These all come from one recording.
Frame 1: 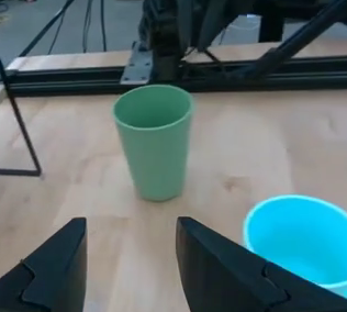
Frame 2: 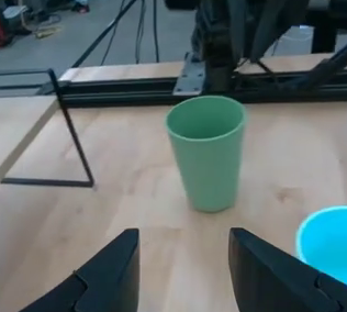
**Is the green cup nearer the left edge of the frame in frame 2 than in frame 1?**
no

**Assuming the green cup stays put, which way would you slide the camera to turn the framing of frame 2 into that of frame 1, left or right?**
right

